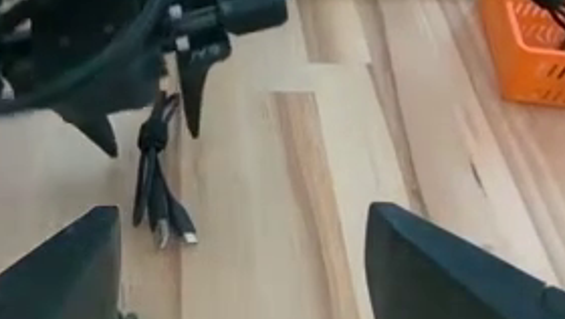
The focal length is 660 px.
[request] Say the depth of the spot at pixel (481, 134).
[reply] roughly 45.6 cm
[request] Please tell me the depth of the spot at pixel (438, 299) as seen from the camera.
[reply] roughly 8.7 cm
[request] Depth estimate for the spot at pixel (356, 283), please.
[reply] roughly 37.0 cm
